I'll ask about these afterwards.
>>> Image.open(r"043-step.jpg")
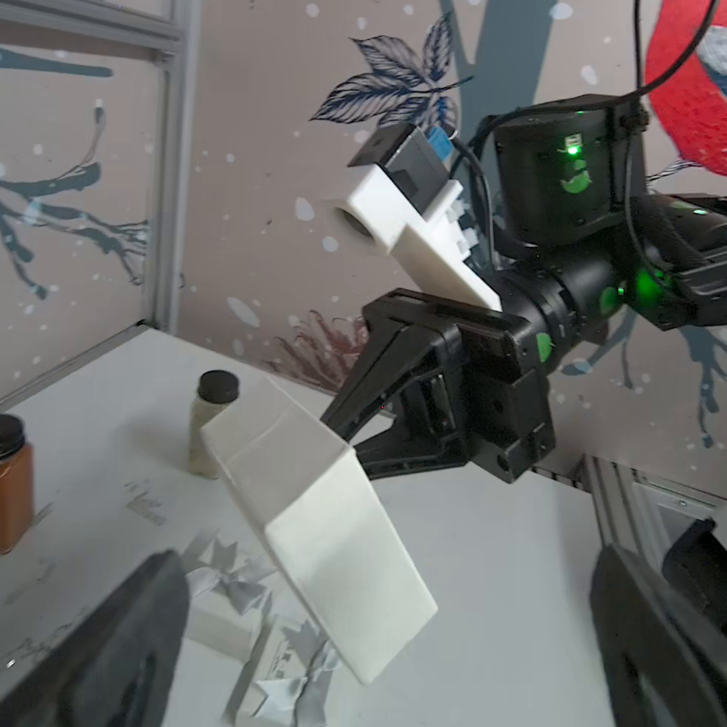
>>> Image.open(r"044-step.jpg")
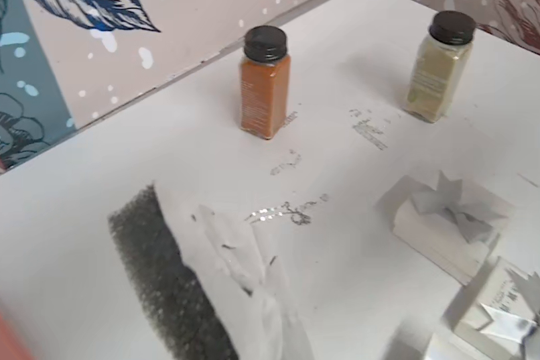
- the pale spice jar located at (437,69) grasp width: 47 millimetres
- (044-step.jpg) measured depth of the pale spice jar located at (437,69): 470 millimetres
